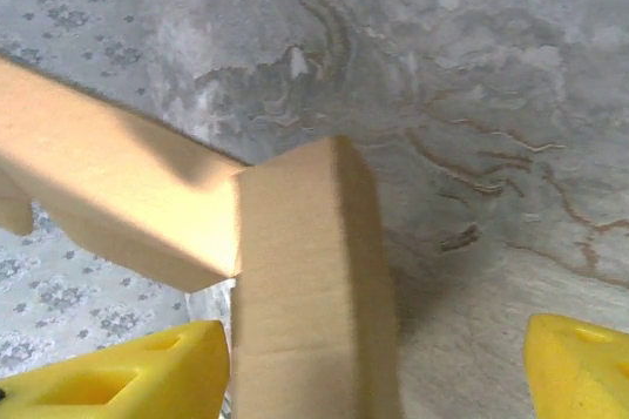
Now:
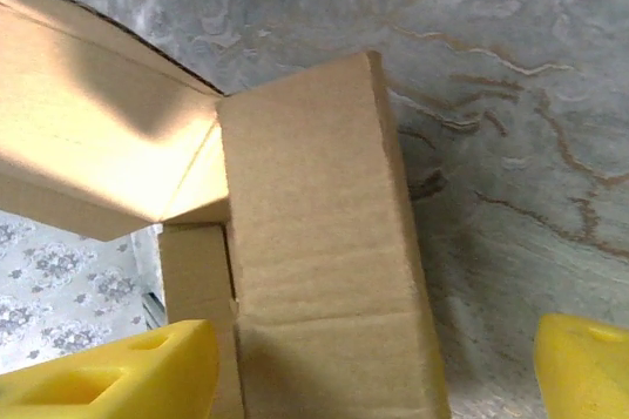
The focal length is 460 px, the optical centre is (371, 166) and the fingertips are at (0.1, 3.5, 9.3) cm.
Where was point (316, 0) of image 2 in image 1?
[366, 91]
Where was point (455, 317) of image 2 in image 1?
[496, 344]
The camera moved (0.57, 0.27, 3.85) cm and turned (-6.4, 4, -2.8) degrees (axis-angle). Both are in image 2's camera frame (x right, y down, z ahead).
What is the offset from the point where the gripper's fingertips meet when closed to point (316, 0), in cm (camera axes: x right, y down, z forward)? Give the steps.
In image 1: (366, 91)
Lens distortion: small
Corrected for the turn = (366, 91) rotated by (6.4, -4, 2.8) degrees = (338, 36)
Parallax in y = 36 - 0 = 36 px
Pixels from centre = 36 - 166 = -130 px
Depth = (focal length · move down - pixels from centre · move ahead) / parallax = (460 · 0.27 - (-130) · 3.85) / 36 = (124.2 - (-500.5)) / 36 = 624.7 / 36 = 17.4 cm
Right of the camera = (x - centre x) · depth / focal length = (316 - 371) · 17.4 / 460 = -2.1 cm
Down from the camera = (y - centre y) · depth / focal length = (0 - 166) · 17.4 / 460 = -6.3 cm
Offset = (right, down, depth) - fingertips = (-2.1, -6.3, 17.4) - (0.1, 3.5, 9.3) = (-2.2, -9.8, 8.1) cm
Between the fingers? no
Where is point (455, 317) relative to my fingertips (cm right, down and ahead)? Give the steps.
In image 1: (496, 344)
Lens distortion: small
Corrected for the turn = (496, 344) rotated by (6.4, -4, 2.8) degrees = (451, 290)
Parallax in y = 290 - 317 = -27 px
Pixels from centre = 290 - 166 = 124 px
Depth = (focal length · move down - pixels from centre · move ahead) / parallax = (460 · 0.27 - 124 · 3.85) / (-27) = (124.2 - 477.4) / (-27) = -353.2 / (-27) = 13.1 cm
Right of the camera = (x - centre x) · depth / focal length = (455 - 371) · 13.1 / 460 = 2.4 cm
Down from the camera = (y - centre y) · depth / focal length = (317 - 166) · 13.1 / 460 = 4.3 cm
Offset = (right, down, depth) - fingertips = (2.4, 4.3, 13.1) - (0.1, 3.5, 9.3) = (2.3, 0.8, 3.8) cm
Between the fingers? no
